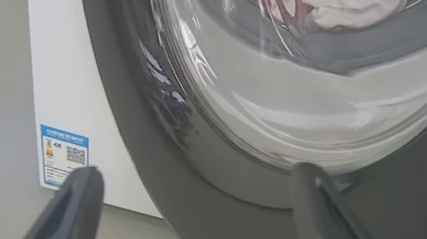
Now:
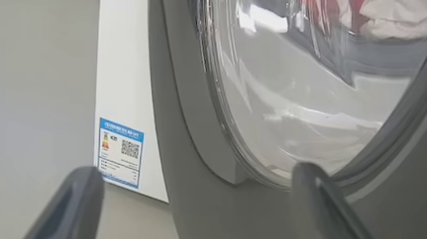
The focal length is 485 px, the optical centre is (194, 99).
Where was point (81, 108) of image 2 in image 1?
[26, 112]
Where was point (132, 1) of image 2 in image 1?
out of view
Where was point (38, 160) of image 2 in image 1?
out of view
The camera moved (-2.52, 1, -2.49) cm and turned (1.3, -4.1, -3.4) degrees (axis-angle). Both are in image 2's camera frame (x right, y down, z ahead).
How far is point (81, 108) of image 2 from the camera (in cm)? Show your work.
In image 1: (26, 112)
Lens distortion: small
Corrected for the turn = (26, 112) rotated by (-1.3, 4.1, 3.4) degrees = (63, 114)
Disparity in x = 63 − 81 = -18 px
Pixels from centre = 63 − 194 = -131 px
Depth = (focal length × move right − pixels from centre × move ahead) / disparity = (485 × (-2.52) − (-131) × (-2.49)) / (-18) = (-1222.2 − 326.19) / (-18) = -1548.39 / (-18) = 86.0 cm
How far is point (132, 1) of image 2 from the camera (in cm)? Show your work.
In image 1: out of view, so can't triangulate
Estimated depth ≈ 54.4 cm
